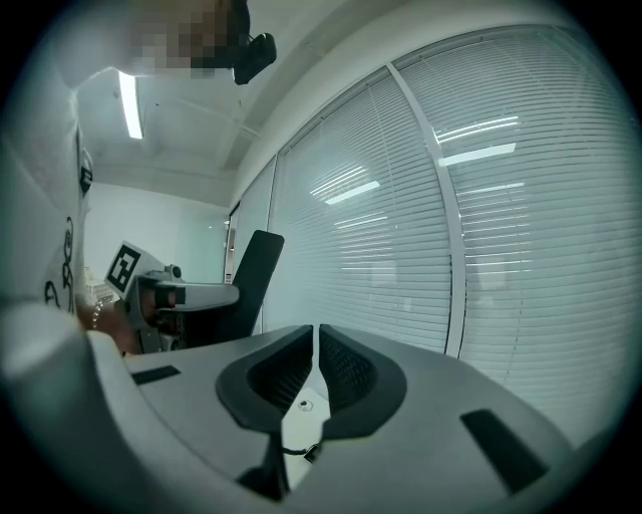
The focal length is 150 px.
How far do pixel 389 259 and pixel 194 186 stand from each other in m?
3.312

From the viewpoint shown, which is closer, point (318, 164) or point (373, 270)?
point (373, 270)

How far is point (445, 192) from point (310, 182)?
0.666 m

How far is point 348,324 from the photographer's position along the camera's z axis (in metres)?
0.529

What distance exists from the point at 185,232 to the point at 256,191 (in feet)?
5.625

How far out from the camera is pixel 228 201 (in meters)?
2.597

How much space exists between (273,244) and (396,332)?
440 millimetres

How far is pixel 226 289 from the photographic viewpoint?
15.1cm

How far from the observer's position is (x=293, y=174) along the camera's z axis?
3.121ft

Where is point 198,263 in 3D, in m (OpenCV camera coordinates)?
(-2.072, 0.147, 2.132)

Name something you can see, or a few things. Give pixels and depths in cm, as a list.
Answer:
- handset (250, 282): 17.0 cm

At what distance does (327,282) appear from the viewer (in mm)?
626

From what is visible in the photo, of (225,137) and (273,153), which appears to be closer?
(273,153)

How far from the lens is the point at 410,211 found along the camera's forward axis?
41.6cm

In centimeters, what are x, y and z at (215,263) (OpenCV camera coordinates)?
(-186.7, 15.4, 234.1)

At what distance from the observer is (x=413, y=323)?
0.374 metres

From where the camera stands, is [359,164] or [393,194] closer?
[393,194]

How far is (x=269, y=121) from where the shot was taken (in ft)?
5.421
